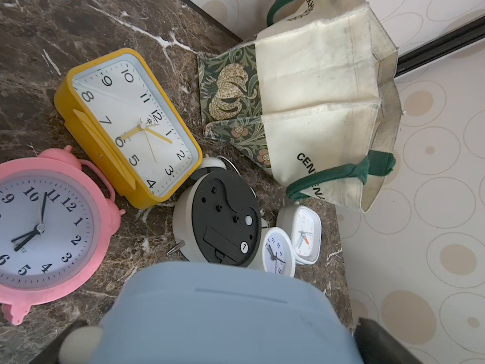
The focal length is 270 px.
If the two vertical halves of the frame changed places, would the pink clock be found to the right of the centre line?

yes

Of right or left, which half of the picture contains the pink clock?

left

